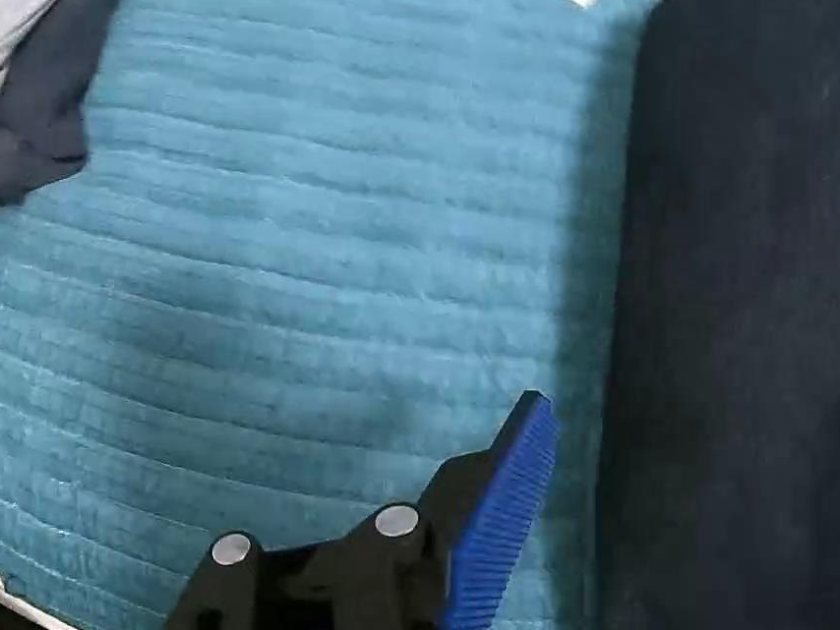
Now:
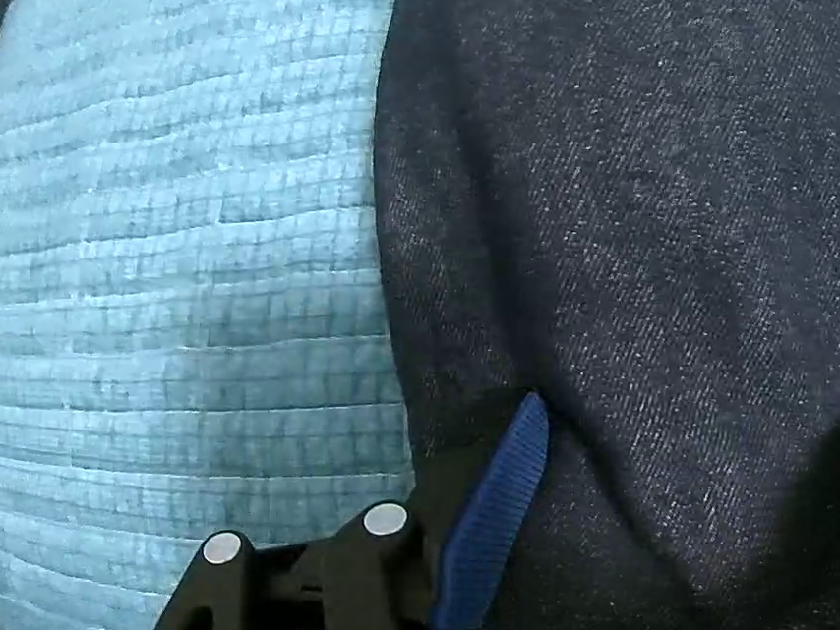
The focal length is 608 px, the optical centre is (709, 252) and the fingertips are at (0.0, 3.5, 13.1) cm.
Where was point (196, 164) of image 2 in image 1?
[401, 237]
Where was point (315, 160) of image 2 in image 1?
[521, 269]
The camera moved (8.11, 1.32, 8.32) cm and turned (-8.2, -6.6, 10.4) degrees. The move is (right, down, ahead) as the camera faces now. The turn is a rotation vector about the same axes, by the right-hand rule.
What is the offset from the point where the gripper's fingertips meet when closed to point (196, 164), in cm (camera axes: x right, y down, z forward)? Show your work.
Same point in image 1: (401, 237)
Lens distortion: too large to triangulate
Estimated depth ≈ 15.9 cm
Right of the camera ≈ -18.5 cm
Down from the camera ≈ -3.2 cm
From the fingertips = (right, down, depth) - fingertips = (-18.5, -3.2, 15.9) - (0.0, 3.5, 13.1) = (-18.5, -6.7, 2.8) cm
Between the fingers? no
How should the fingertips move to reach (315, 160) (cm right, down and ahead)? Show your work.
Same point in image 1: (521, 269)
Lens distortion: too large to triangulate
Estimated depth ≈ 17.1 cm
Right of the camera ≈ -13.2 cm
Down from the camera ≈ -3.1 cm
From the fingertips = (right, down, depth) - fingertips = (-13.2, -3.1, 17.1) - (0.0, 3.5, 13.1) = (-13.2, -6.6, 4.0) cm
Between the fingers? no
